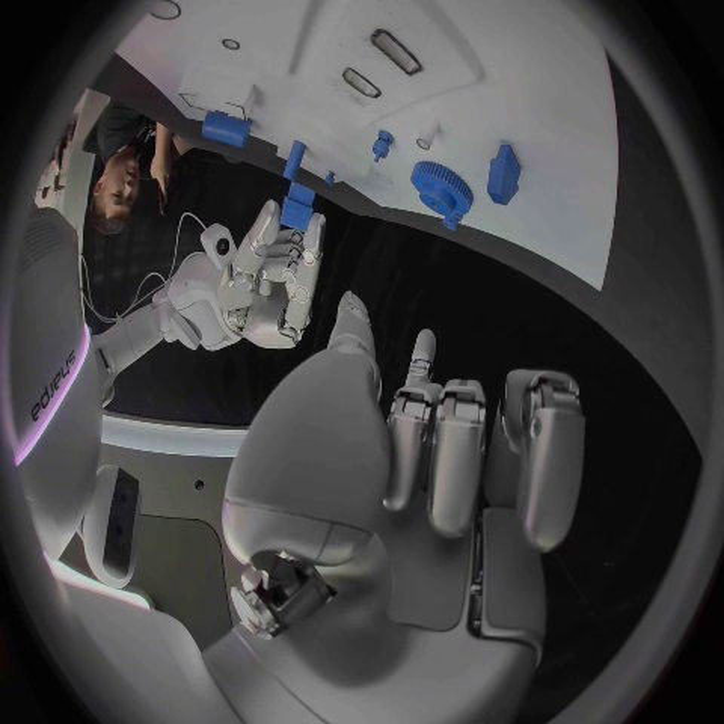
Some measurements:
For pixel (408, 159) and pixel (519, 219), whose distance to the camera is larger?
pixel (408, 159)
Can you estimate how far pixel (495, 168) is from pixel (408, 159)?
102 mm
Pixel (424, 181) is how far from the camera?
148 mm
Pixel (495, 168) or pixel (477, 157): which one is nearer the camera?
pixel (495, 168)
What's the z-distance of pixel (515, 222) from the camera?
137 mm
